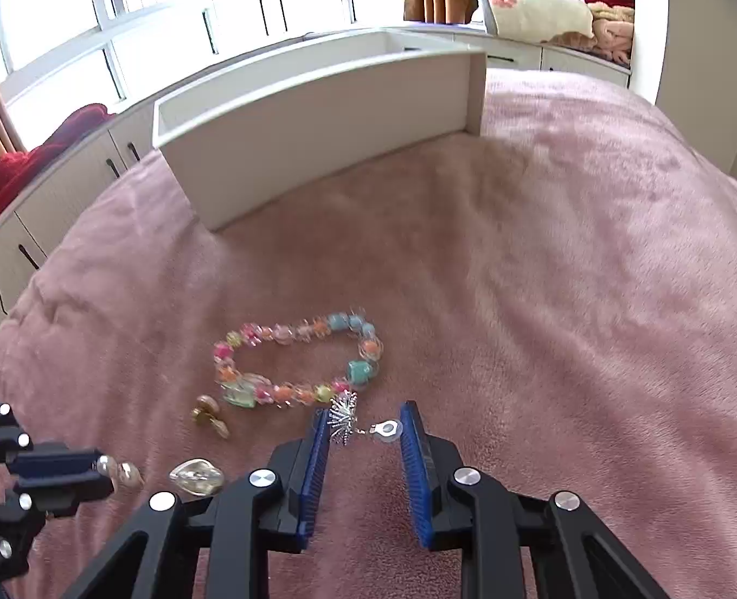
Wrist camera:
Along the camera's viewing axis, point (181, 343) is 18.1cm out.
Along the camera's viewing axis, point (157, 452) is 14.1cm out.
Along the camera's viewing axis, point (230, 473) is 13.5cm out.
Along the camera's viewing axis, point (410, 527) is 10.9cm out.
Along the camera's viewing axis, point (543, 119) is 28.0cm out.
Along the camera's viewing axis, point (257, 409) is 15.4cm out.
